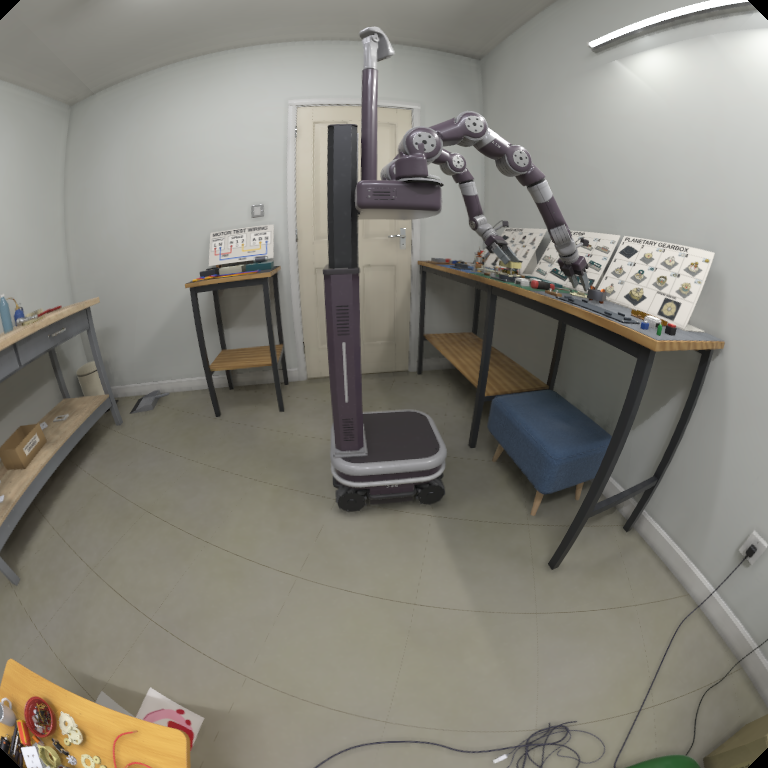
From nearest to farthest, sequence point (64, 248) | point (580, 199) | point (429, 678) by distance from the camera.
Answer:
point (429, 678)
point (580, 199)
point (64, 248)

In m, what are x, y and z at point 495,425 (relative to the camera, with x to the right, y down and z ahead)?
(0.492, 0.183, 1.341)

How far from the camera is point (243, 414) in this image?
6.153ft

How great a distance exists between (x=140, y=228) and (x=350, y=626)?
2572mm

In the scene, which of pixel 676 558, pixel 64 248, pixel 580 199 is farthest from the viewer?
pixel 64 248

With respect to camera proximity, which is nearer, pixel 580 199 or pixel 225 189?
pixel 580 199

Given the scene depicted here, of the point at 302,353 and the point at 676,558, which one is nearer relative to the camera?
the point at 676,558

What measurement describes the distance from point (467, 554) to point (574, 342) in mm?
1113

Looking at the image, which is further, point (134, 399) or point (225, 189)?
point (134, 399)

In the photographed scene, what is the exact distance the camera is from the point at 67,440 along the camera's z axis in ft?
3.654

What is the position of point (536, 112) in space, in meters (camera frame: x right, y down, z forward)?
(0.869, -1.547, 1.200)

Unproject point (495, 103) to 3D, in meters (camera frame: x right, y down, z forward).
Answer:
(0.777, -1.956, 1.516)

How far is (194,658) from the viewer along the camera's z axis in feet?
1.883

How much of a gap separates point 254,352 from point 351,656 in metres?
1.809

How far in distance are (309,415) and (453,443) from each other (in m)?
0.861

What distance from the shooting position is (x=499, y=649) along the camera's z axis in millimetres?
660

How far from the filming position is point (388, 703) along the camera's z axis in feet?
1.752

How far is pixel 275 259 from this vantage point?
193.7cm

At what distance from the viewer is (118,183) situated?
1.389 metres

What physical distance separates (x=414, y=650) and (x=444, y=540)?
1.463 feet

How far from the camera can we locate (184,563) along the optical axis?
2.915 ft

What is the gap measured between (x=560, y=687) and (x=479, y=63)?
346.2cm

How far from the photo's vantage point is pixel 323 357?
230.7 centimetres
